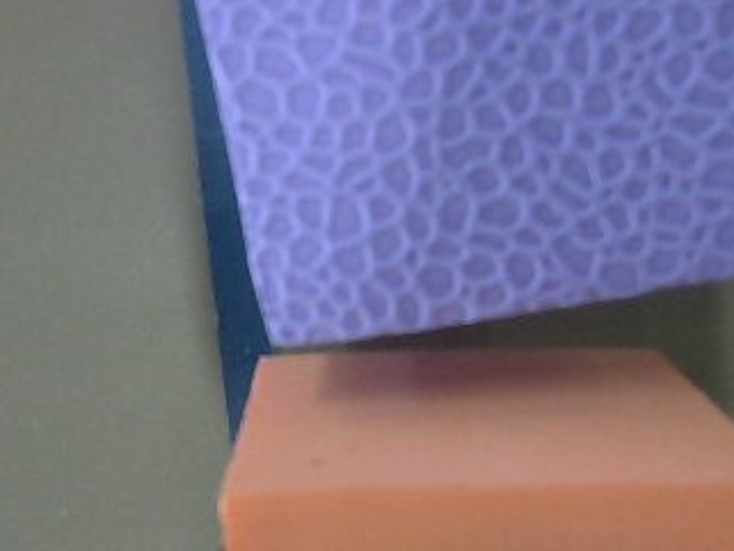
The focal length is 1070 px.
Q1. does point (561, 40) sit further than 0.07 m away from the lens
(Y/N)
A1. Y

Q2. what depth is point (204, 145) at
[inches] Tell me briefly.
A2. Looking through the camera, point (204, 145) is about 7.3 in away.

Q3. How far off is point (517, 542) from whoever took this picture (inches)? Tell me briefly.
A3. Seen from the camera, point (517, 542) lies at a depth of 4.5 in.

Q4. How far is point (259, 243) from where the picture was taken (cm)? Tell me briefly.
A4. Point (259, 243) lies at roughly 12.2 cm from the camera.

